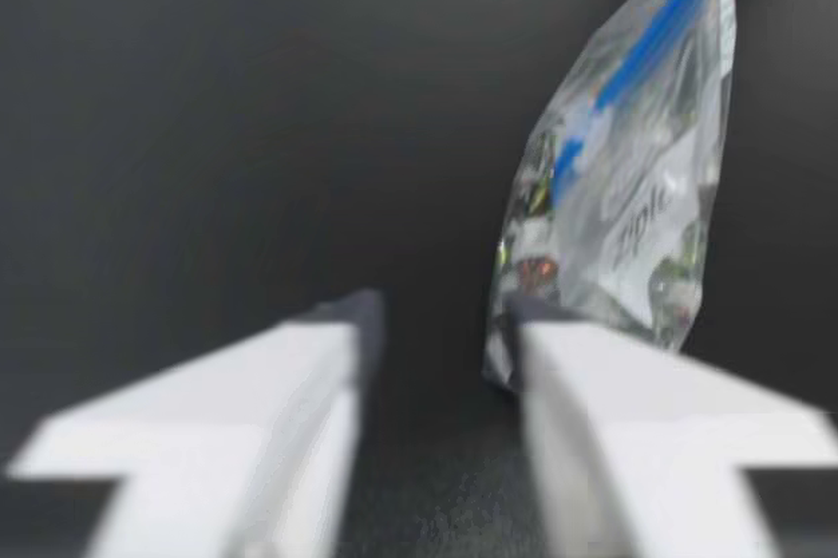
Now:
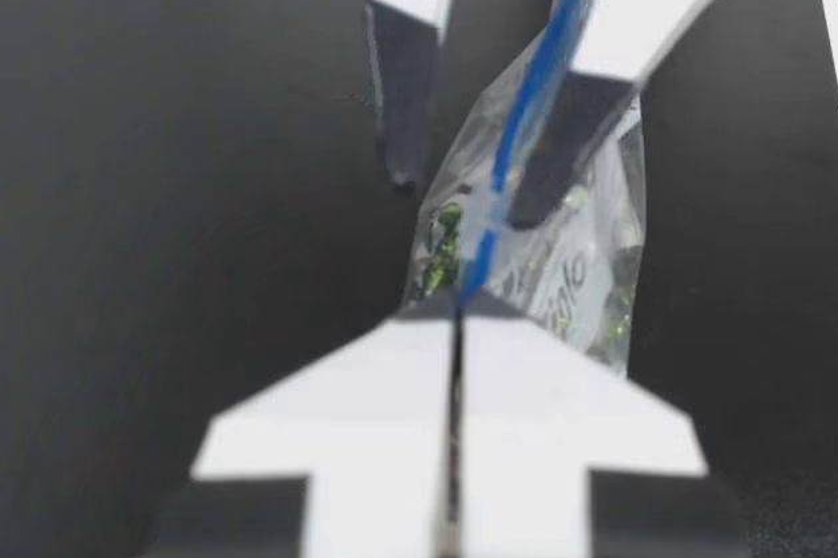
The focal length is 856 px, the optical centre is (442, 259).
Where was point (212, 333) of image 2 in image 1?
[334, 235]
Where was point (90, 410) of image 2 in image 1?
[231, 289]
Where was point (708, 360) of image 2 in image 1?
[766, 294]
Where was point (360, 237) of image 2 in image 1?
[465, 164]
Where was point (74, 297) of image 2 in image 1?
[218, 195]
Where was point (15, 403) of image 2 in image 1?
[168, 278]
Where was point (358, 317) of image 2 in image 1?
[460, 232]
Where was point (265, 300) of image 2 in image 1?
[381, 210]
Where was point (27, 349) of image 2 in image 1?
[178, 235]
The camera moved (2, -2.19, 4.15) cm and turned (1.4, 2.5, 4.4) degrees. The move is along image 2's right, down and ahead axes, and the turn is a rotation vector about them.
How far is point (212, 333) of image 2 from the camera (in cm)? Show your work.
Same point in image 1: (334, 235)
Lens distortion: small
Without the rotation = (334, 235) rotated by (-1.4, -2.5, -4.4) degrees = (295, 266)
Parallax in x = 295 - 212 = 83 px
Pixels from centre = 295 - 442 = -147 px
Depth = (focal length × move right - pixels from centre × move ahead) / parallax = (856 × 2 - (-147) × 4.15) / 83 = (1712 - (-610.05)) / 83 = 2322.05 / 83 = 28.0 cm
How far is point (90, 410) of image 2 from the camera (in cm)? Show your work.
Same point in image 1: (231, 289)
Lens distortion: small
Without the rotation = (231, 289) rotated by (-1.4, -2.5, -4.4) degrees = (194, 328)
Parallax in x = 194 - 90 = 104 px
Pixels from centre = 194 - 442 = -248 px
Depth = (focal length × move right - pixels from centre × move ahead) / parallax = (856 × 2 - (-248) × 4.15) / 104 = (1712 - (-1029.2)) / 104 = 2741.2 / 104 = 26.4 cm
